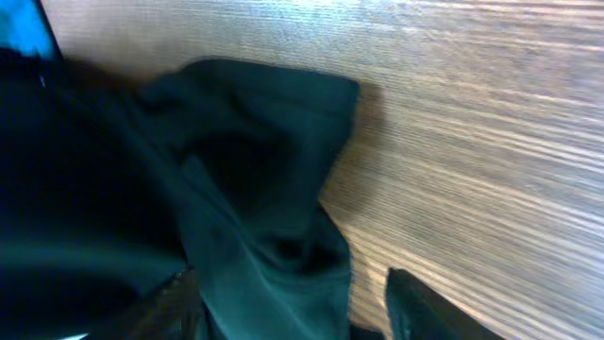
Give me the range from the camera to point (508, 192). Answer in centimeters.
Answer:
11 cm
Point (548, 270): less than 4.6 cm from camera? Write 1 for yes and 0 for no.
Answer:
0
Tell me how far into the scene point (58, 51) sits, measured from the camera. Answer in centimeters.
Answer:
26 cm
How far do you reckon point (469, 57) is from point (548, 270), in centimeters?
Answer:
8 cm
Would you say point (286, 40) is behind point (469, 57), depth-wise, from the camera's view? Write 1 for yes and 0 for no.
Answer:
1
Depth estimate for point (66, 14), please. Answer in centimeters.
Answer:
23 cm
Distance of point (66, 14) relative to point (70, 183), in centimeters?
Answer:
14 cm
